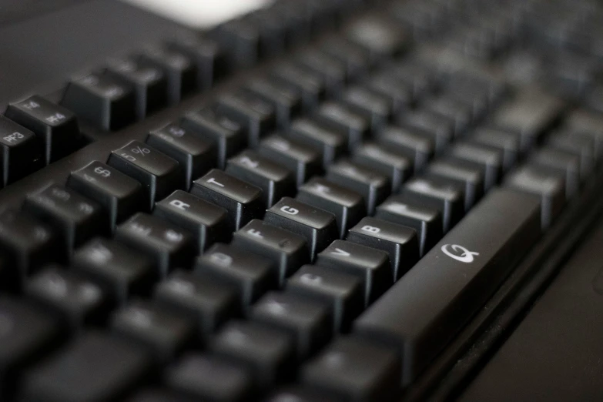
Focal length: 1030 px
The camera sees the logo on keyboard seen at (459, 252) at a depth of 23.4 centimetres.
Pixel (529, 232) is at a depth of 25.0 centimetres.
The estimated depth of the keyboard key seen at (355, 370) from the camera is 19.8 centimetres.
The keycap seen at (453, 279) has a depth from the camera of 22.5 centimetres.
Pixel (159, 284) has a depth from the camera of 20.7 centimetres.
